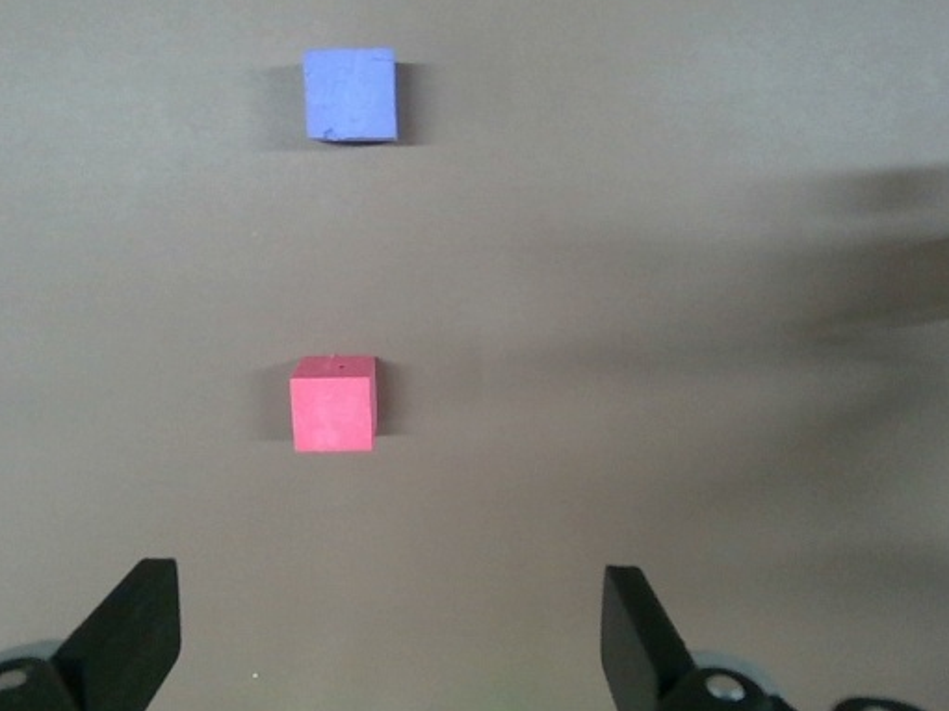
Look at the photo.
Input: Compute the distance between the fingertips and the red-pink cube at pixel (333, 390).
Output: around 381 mm
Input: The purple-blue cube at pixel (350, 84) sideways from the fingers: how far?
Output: 49 mm left
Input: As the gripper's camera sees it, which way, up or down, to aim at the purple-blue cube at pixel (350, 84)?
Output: up
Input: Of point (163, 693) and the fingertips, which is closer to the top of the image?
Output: the fingertips
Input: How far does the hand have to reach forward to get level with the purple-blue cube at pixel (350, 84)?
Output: around 345 mm
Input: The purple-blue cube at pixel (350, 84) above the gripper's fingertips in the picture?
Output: yes
